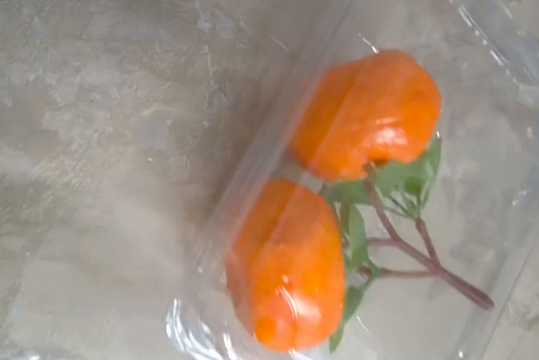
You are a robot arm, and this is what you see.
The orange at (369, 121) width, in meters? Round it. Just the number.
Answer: 0.04
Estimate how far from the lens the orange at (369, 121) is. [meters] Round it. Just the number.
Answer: 0.16
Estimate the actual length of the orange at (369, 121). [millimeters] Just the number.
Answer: 62
